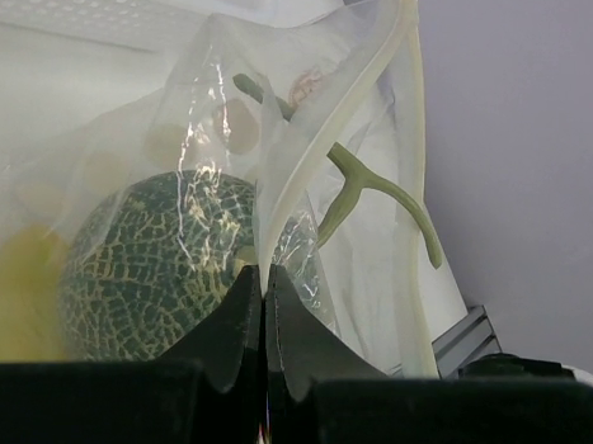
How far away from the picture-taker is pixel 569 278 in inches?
25.84

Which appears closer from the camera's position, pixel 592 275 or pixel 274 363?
pixel 274 363

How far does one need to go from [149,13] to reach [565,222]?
56.6 centimetres

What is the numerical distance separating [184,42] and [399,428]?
40.9 centimetres

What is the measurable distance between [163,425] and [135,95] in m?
0.379

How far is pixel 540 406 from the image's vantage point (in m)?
0.034

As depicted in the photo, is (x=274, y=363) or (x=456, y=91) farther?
(x=456, y=91)

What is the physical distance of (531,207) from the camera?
0.670m

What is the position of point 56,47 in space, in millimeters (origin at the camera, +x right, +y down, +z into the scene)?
(-169, -123, 335)

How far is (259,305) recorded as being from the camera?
4.37 inches

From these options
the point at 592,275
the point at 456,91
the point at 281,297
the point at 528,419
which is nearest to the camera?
the point at 528,419

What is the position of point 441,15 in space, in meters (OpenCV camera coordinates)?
(0.203, -0.290, 0.706)

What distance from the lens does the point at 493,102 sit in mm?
681

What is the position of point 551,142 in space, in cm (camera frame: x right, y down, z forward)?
(32.2, -10.1, 64.8)

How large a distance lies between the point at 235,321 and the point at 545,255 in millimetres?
662

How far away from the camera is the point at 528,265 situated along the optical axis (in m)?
0.682

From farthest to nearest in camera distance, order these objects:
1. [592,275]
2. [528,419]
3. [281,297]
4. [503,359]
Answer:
[592,275] > [503,359] > [281,297] > [528,419]

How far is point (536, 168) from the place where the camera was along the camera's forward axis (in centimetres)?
66.2

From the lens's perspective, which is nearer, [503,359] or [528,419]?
[528,419]

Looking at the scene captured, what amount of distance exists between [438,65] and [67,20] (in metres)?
0.541

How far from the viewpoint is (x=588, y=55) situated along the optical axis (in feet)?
2.017

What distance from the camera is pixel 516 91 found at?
664 mm

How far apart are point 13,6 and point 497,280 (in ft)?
2.138
